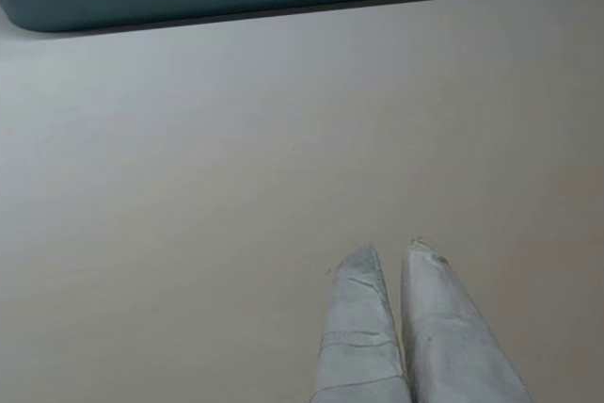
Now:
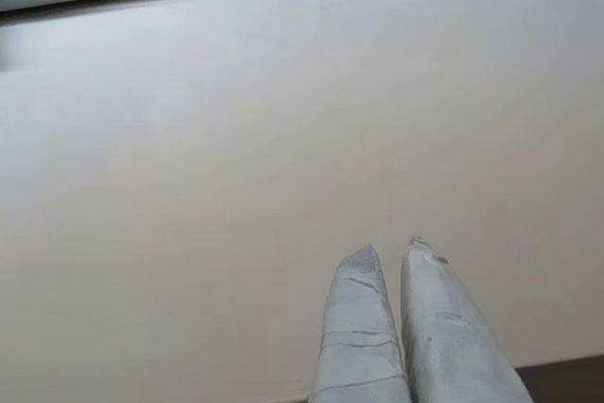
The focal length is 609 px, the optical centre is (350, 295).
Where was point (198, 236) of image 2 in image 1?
out of view
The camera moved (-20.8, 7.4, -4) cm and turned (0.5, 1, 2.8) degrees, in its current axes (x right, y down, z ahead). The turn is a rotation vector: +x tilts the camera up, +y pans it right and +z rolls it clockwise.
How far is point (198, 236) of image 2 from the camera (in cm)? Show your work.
In image 1: out of view, so can't triangulate
Estimated depth ≈ 25.0 cm
